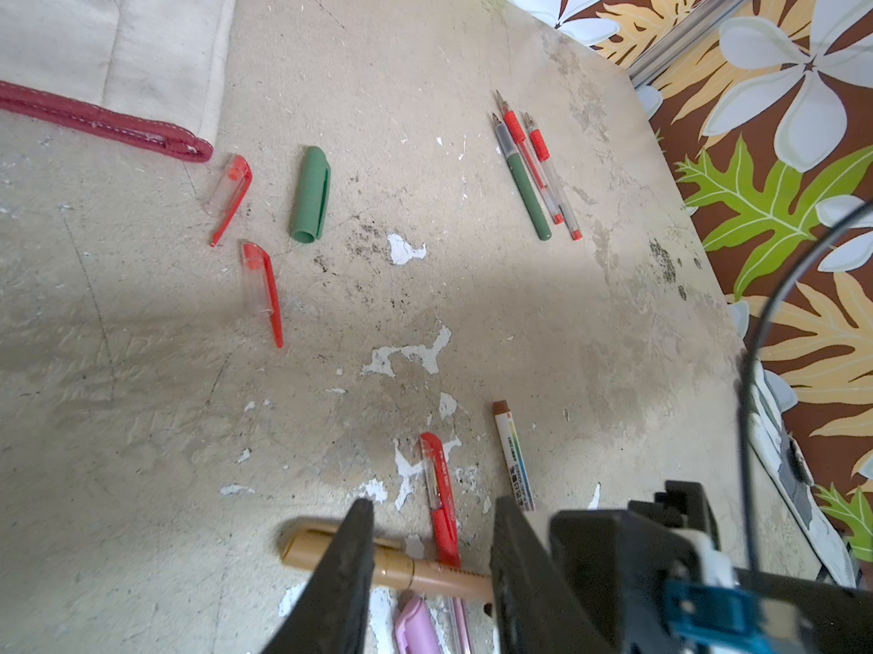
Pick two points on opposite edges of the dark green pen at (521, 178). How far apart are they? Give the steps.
Physical span ≈ 12.5 cm
Endpoints: (494, 114), (548, 239)
Apparent span = √((548 - 494)² + (239 - 114)²) = 136 px
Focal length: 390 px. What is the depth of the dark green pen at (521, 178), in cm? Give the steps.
Distance from the camera = focal length × physical span / apparent span = 390 × 12.5 / 136 = 35.8 cm
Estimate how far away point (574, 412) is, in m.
0.306
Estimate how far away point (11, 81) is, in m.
0.162
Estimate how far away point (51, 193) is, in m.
0.164
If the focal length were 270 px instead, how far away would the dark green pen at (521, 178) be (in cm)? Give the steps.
Distance from the camera = focal length × physical span / apparent span = 270 × 12.5 / 136 = 24.8 cm
